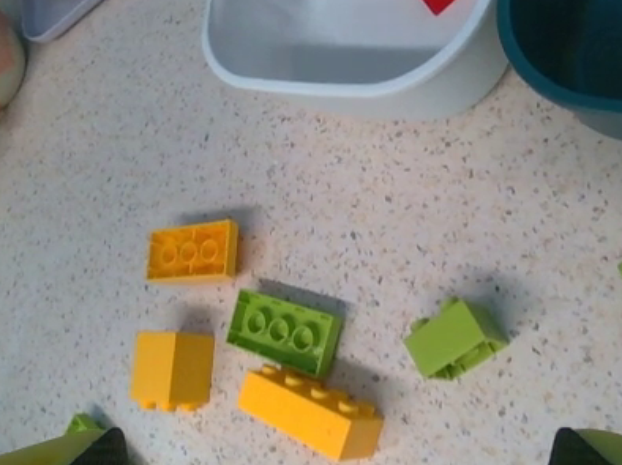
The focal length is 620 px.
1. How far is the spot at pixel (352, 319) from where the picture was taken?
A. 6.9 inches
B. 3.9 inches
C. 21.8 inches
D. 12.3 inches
D. 12.3 inches
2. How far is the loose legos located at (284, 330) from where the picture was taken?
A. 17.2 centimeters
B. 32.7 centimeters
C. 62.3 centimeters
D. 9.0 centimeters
B. 32.7 centimeters
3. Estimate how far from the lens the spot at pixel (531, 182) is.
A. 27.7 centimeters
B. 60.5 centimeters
A. 27.7 centimeters
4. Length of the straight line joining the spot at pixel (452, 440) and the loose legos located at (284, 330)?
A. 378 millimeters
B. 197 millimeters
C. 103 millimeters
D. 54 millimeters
C. 103 millimeters
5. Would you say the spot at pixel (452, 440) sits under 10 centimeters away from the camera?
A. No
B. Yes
A. No
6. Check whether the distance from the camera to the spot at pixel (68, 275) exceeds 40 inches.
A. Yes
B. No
B. No
